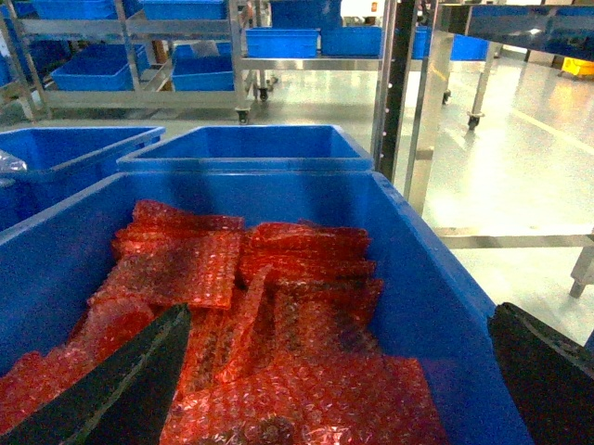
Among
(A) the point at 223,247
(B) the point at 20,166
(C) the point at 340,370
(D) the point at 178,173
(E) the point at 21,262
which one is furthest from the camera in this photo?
(B) the point at 20,166

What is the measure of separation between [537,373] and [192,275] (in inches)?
13.07

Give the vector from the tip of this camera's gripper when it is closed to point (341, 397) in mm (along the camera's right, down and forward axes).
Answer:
(14, 78, 124)

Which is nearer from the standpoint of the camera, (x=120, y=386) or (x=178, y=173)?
(x=120, y=386)

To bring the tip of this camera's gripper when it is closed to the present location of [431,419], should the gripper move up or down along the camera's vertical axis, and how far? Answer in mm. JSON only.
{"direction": "down", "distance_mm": 95}

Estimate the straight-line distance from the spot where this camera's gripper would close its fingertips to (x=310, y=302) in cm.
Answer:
29.0

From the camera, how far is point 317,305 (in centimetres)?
38.6

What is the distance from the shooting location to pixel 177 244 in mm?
418

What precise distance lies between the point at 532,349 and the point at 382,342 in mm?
307

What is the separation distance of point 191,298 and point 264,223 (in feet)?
0.387

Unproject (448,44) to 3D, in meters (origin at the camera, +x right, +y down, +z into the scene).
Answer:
(0.257, -0.331, 0.655)

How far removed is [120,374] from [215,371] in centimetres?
21.5

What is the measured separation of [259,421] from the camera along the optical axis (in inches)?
8.49

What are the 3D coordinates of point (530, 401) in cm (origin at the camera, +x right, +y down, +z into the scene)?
(5.2, 3.9, 8.5)

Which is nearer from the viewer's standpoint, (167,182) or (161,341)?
(161,341)

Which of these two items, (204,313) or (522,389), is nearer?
(522,389)

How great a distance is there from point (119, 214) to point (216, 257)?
148 mm

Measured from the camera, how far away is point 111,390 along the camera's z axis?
0.067 m

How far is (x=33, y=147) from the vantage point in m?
0.915

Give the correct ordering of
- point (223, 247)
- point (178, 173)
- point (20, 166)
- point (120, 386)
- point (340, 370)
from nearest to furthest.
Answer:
1. point (120, 386)
2. point (340, 370)
3. point (223, 247)
4. point (178, 173)
5. point (20, 166)

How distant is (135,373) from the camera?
7.1 cm

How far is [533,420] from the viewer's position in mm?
84

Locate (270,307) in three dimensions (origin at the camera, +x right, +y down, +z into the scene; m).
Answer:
(-0.032, 0.074, 0.363)

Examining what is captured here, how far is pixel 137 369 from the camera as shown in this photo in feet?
0.236

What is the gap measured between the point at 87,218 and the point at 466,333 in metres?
0.368

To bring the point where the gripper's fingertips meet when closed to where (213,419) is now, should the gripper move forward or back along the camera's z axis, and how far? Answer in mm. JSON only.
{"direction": "forward", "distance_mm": 122}

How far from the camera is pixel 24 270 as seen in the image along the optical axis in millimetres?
298
